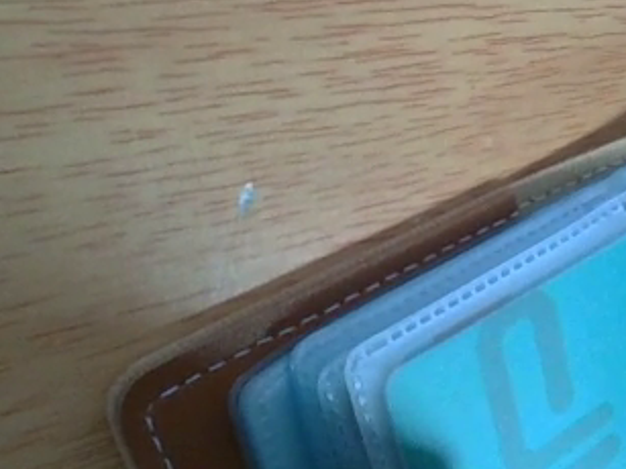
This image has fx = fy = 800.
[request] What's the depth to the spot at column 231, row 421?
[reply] 0.090 m
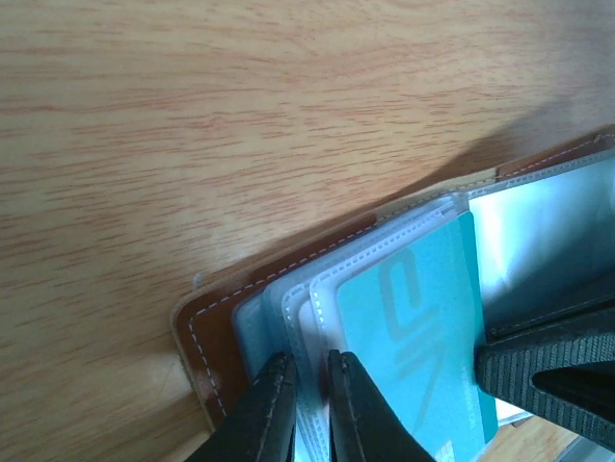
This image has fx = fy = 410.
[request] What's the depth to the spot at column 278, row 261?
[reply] 0.096 m
